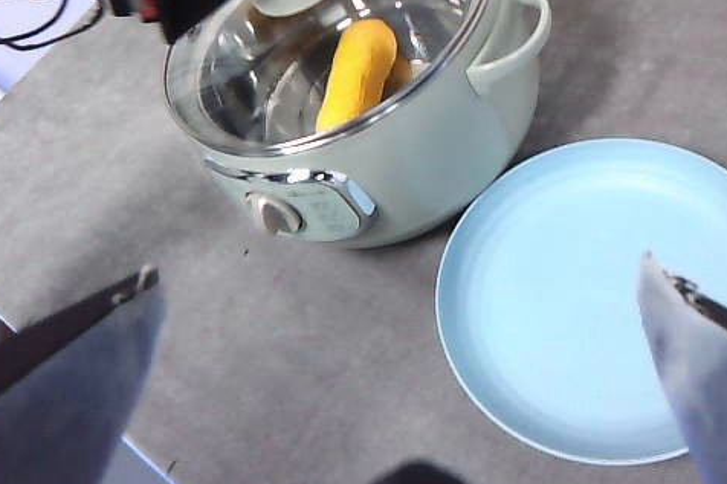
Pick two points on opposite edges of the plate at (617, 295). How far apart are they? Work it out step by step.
Physical span ≈ 20.0 cm
Edges: (492, 420), (725, 170)
Span in pixels = √((725 − 492)² + (420 − 170)²) = 342 px
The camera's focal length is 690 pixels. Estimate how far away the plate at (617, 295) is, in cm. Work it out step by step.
Depth = focal length × physical span ÷ span in pixels = 690 × 20.0 ÷ 342 = 40.4 cm
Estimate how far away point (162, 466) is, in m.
0.462
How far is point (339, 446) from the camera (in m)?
0.425
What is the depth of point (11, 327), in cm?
59.4
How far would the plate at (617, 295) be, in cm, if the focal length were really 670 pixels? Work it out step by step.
Depth = focal length × physical span ÷ span in pixels = 670 × 20.0 ÷ 342 = 39.2 cm
